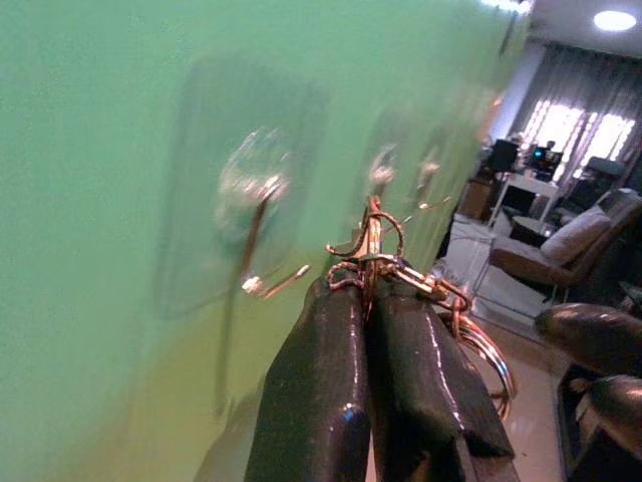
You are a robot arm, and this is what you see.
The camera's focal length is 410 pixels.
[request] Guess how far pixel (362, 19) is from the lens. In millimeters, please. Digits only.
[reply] 99
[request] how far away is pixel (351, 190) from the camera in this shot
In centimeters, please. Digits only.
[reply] 14
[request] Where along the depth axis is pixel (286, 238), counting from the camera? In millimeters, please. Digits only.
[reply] 109
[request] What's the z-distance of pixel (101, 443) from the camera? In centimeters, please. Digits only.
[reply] 8
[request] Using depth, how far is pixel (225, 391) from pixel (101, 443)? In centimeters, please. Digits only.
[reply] 4
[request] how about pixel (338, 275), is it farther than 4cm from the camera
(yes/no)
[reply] Yes
